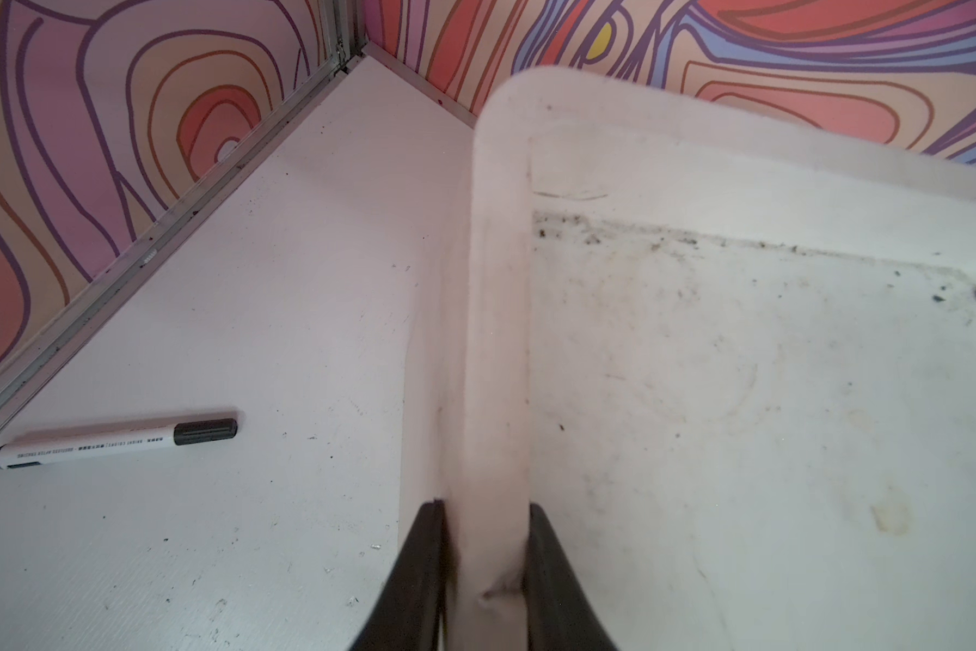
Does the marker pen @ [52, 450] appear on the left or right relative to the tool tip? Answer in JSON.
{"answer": "left"}
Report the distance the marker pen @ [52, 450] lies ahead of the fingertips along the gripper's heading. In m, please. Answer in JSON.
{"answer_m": 0.127}
